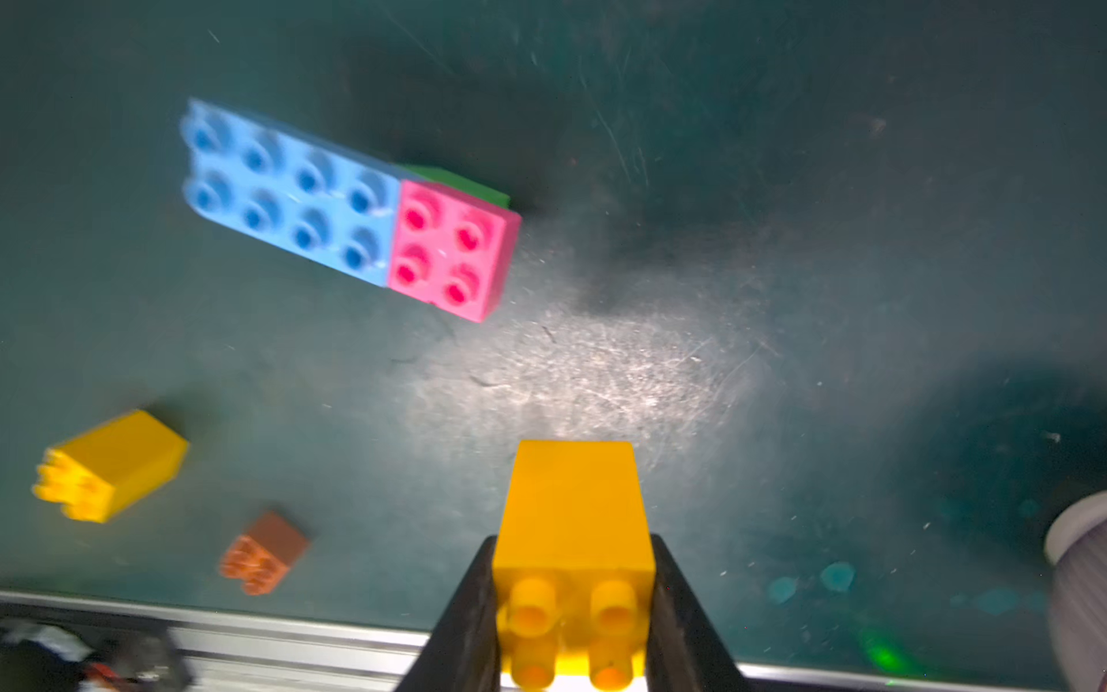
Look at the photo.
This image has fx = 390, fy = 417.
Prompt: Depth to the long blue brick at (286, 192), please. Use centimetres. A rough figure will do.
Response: Roughly 12 centimetres.

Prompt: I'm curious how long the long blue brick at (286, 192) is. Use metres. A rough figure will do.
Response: It's 0.06 metres long.

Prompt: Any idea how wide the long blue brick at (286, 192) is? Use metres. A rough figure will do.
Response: Best guess: 0.03 metres.

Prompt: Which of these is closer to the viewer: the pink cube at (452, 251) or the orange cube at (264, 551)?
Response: The pink cube sits closer.

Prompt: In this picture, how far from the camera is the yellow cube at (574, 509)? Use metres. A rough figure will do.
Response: Depth: 0.09 metres.

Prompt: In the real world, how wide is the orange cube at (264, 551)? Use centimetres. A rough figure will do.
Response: My estimate is 3 centimetres.

